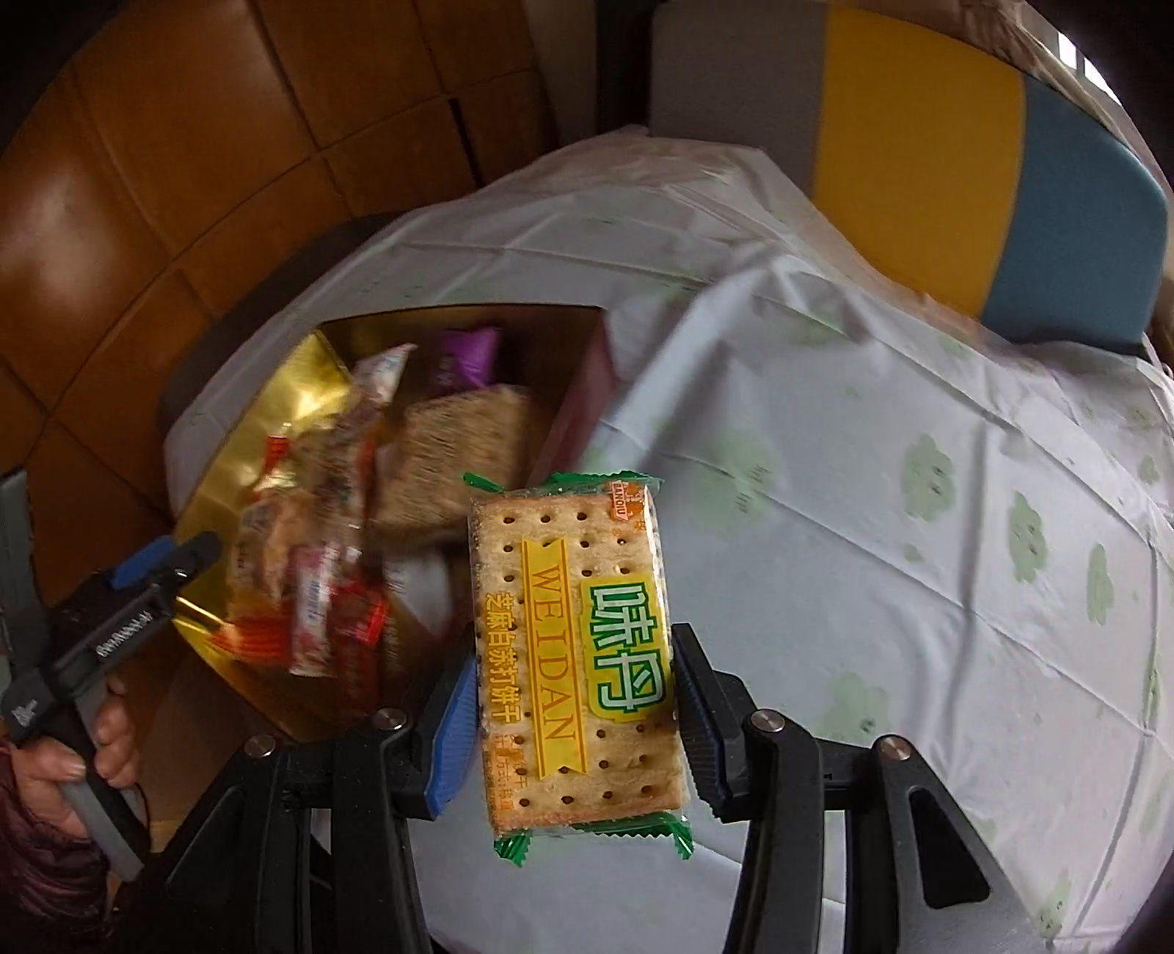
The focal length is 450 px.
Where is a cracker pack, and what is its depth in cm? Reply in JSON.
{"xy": [573, 557], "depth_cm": 10.9}
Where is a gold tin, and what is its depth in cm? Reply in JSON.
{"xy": [293, 388], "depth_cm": 32.6}
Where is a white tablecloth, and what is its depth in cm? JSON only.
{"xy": [916, 514], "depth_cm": 20.9}
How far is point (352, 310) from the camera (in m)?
0.43
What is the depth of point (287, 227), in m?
0.66
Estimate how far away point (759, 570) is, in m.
0.21
